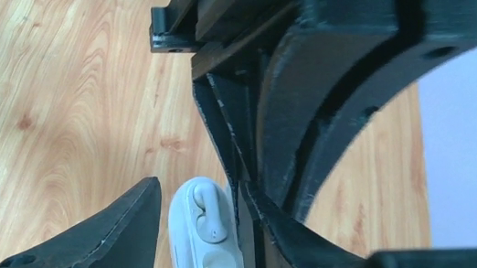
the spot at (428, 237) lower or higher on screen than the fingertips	lower
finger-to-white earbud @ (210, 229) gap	2.6 centimetres
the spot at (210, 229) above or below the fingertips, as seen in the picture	below
